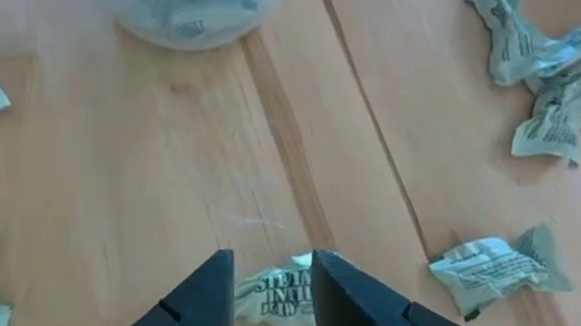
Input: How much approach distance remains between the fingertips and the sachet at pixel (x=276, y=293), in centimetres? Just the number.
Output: 4.0
